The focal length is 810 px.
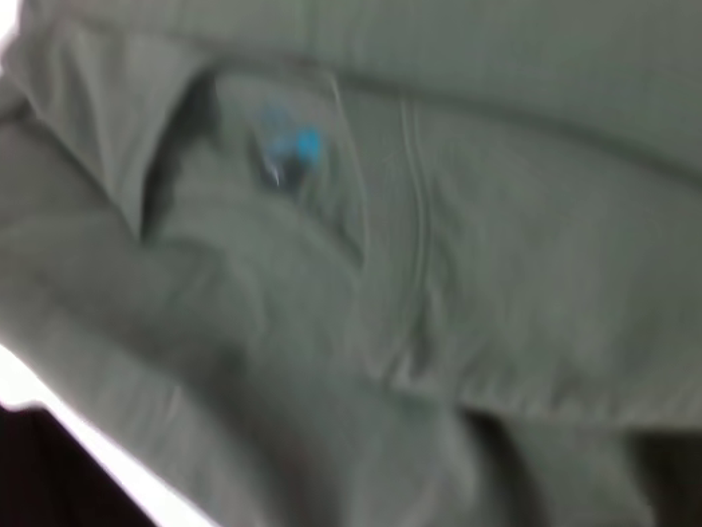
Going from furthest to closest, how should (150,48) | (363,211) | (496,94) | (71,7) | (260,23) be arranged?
1. (71,7)
2. (150,48)
3. (260,23)
4. (363,211)
5. (496,94)

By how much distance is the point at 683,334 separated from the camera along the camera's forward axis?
228 millimetres

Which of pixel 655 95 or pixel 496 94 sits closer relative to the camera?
pixel 655 95

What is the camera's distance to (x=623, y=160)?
24.1 cm

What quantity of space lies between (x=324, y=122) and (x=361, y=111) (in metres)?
0.020

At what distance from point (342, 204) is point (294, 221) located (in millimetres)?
26

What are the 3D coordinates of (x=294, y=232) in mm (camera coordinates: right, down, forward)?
(-24, -13, 341)

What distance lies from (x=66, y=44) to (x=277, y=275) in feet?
0.760

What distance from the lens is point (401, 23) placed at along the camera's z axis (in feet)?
1.001

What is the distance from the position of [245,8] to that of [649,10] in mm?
194

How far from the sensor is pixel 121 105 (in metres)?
0.436

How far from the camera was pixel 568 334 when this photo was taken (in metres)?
0.249

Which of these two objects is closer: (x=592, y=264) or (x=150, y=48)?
(x=592, y=264)

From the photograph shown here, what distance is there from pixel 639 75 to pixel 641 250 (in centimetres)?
5.2

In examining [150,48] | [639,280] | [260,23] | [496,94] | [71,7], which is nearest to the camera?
[639,280]

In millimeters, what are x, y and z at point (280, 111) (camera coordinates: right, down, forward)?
(-30, -65, 352)

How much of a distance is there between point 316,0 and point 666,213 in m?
0.177

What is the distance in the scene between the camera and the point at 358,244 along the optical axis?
316 millimetres

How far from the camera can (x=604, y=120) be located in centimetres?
24.6

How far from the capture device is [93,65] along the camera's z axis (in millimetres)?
461

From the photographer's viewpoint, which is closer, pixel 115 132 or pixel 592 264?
pixel 592 264

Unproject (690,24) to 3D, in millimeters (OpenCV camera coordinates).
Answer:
(96, -67, 229)

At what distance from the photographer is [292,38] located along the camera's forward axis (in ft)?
1.143
